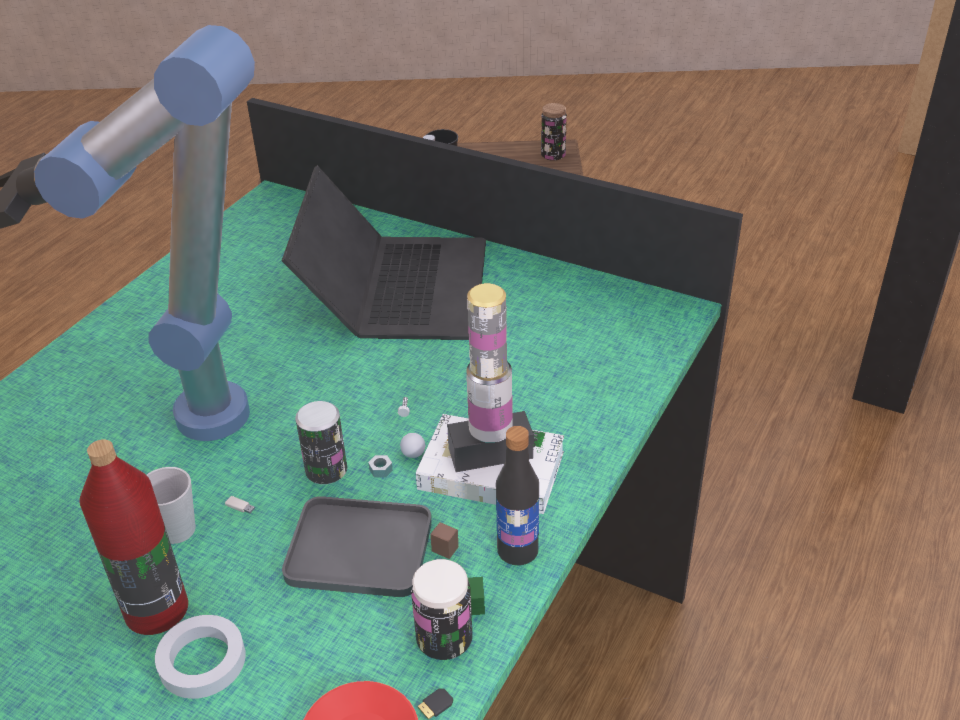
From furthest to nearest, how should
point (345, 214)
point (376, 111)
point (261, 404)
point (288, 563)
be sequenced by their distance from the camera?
point (376, 111) > point (345, 214) > point (261, 404) > point (288, 563)

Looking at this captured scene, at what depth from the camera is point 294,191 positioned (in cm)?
235.5

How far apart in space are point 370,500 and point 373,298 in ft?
1.711

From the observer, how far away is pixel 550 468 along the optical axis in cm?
163.1

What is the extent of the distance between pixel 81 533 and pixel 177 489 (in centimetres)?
16.2

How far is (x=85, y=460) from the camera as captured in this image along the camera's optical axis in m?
1.722

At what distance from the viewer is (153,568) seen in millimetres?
1388

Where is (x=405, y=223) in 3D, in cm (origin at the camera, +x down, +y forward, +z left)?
(-28.5, 224.2, 15.6)

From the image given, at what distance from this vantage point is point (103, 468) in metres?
1.295

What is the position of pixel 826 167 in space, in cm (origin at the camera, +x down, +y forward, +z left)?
(-74.0, 412.3, -133.2)

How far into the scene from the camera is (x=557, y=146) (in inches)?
112.02

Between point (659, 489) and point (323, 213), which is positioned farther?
point (659, 489)

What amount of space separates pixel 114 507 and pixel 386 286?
84.9 centimetres

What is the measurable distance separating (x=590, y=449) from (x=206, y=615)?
638 millimetres

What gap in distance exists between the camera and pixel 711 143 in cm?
429.2

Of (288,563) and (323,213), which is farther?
(323,213)

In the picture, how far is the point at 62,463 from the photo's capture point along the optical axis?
5.638 ft

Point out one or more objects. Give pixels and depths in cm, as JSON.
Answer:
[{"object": "plug", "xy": [239, 505], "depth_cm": 162.7}]
